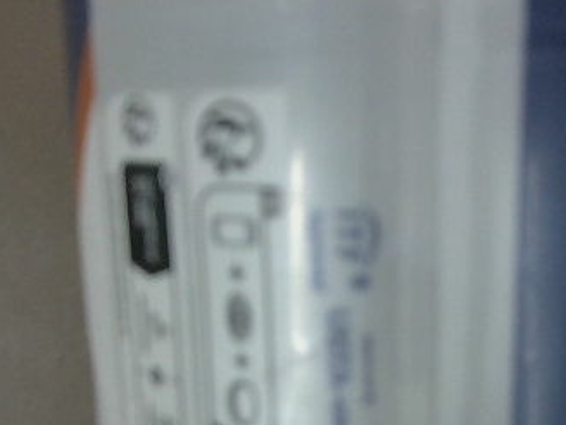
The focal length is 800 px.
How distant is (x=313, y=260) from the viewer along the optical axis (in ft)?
0.287

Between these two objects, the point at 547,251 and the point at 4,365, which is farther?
the point at 4,365

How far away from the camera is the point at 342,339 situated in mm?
89

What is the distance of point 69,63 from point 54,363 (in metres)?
0.065

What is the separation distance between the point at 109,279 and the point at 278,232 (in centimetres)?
2.5

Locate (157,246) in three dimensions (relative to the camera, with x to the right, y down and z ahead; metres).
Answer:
(-0.014, 0.004, 0.093)

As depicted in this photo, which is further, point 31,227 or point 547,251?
point 31,227

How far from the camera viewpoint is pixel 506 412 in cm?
9.4

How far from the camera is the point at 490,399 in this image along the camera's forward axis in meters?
0.093

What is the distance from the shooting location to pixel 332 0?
0.086 metres

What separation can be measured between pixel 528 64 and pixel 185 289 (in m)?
0.046

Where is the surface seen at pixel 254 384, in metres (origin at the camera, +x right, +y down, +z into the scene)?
(-0.003, 0.020, 0.090)

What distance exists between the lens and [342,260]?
87 mm

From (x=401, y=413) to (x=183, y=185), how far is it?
0.036 metres

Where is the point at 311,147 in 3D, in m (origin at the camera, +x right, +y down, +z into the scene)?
(0.003, -0.007, 0.087)

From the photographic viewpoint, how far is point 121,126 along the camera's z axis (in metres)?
0.094

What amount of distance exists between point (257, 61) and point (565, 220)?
1.59 inches

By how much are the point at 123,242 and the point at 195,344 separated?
1.5 cm

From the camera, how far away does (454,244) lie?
3.53 inches

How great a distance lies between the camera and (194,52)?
0.089m
